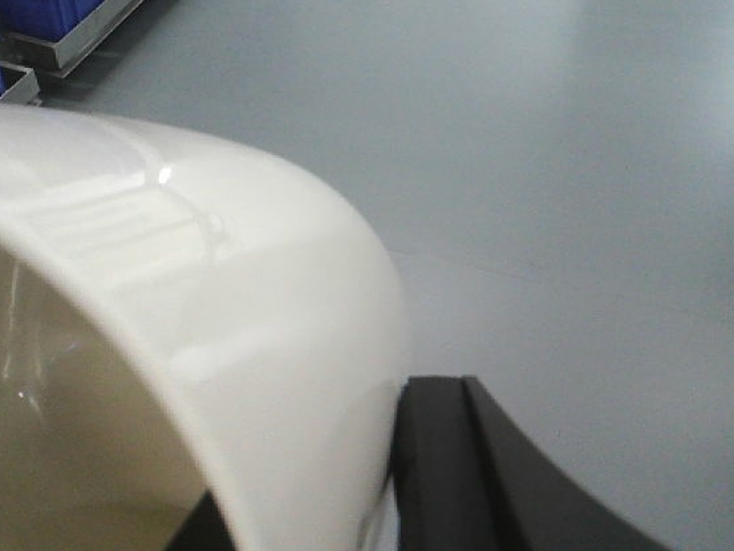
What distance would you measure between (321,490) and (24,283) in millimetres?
112

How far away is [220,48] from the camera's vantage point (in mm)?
2166

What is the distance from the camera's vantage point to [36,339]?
0.174 m

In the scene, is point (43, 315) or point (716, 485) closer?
point (43, 315)

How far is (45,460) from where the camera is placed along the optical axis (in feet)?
0.583

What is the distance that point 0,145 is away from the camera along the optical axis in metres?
0.097

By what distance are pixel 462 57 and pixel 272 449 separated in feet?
6.756

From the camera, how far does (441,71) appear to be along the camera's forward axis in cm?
196.3

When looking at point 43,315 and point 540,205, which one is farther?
point 540,205

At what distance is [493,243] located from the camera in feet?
4.910

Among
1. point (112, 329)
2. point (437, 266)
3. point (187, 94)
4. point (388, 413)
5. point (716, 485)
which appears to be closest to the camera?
point (112, 329)

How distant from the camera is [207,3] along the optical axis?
2.390m

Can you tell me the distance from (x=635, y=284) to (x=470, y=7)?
1.254 metres

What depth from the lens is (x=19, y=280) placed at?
168 mm

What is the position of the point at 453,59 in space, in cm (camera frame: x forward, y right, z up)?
(200.1, 26.7, 67.1)

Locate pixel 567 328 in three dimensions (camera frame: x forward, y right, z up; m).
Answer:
(1.332, 0.404, -0.106)

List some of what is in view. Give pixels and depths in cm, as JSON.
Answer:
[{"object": "white bin", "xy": [211, 268], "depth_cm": 9.7}, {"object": "grey floor", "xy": [580, 149], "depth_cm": 167.7}]

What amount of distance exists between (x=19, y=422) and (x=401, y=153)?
160.7 centimetres
